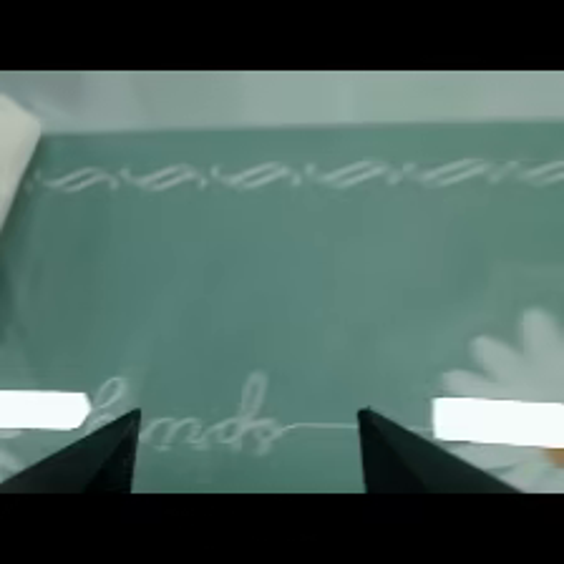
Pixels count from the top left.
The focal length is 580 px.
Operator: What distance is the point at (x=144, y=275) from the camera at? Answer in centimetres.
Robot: About 25 centimetres.
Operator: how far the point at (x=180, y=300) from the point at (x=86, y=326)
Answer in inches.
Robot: About 2 inches.
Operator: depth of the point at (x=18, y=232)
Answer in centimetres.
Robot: About 25 centimetres.
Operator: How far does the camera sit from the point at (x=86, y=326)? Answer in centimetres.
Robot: About 27 centimetres.
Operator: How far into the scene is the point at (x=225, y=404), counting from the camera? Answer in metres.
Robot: About 0.27 metres.
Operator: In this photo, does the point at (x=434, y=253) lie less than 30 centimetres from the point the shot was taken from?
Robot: Yes.
